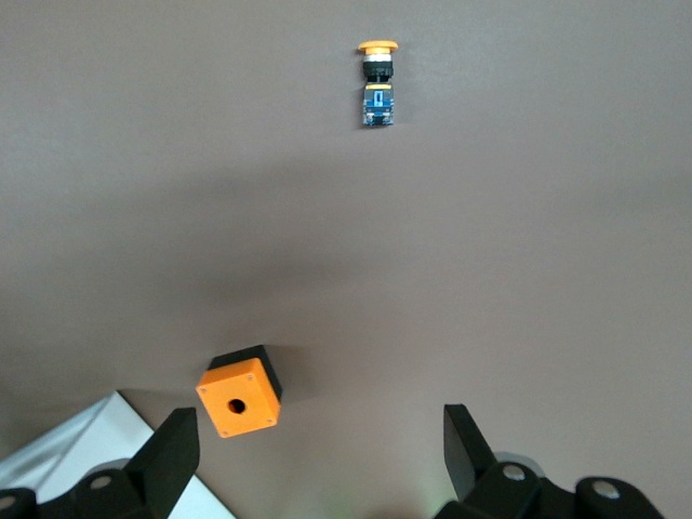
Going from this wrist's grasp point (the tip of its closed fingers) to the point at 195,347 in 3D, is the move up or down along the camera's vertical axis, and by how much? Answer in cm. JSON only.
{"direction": "down", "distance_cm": 5.1}

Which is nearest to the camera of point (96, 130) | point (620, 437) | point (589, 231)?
point (96, 130)

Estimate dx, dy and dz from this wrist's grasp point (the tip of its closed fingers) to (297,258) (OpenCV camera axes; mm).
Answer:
(-49, -62, 330)

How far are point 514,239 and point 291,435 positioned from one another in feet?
1.29

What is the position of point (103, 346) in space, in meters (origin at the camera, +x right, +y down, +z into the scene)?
(-0.314, 0.109, 0.532)

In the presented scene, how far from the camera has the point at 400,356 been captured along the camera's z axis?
1.765ft

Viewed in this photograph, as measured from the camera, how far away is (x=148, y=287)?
50.5 centimetres

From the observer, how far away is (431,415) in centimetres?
56.9

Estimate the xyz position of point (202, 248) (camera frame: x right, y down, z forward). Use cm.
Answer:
(-17.1, -1.5, 48.9)

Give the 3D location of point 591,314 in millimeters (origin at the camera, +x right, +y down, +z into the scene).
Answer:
(304, 66, 519)

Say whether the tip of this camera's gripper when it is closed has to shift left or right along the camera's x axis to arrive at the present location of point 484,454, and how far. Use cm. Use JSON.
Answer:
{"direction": "right", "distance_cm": 4.8}

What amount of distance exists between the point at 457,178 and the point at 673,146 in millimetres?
235

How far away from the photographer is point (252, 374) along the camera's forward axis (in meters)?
0.48

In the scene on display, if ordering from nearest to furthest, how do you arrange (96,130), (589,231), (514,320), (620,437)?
(96,130), (589,231), (514,320), (620,437)

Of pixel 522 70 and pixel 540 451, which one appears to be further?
pixel 540 451

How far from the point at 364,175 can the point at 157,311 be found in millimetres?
304

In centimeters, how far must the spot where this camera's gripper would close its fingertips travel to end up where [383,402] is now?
42.3

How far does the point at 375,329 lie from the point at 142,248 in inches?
11.66

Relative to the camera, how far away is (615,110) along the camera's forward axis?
1.442 feet

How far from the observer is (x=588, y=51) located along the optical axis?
421mm

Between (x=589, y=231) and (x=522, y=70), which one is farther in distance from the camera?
(x=589, y=231)

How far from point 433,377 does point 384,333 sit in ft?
0.31

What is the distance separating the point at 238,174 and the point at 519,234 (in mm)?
327

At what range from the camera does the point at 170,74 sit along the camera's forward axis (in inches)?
16.80

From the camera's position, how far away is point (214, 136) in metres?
0.45

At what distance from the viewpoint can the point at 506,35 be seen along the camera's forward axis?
41.6 centimetres
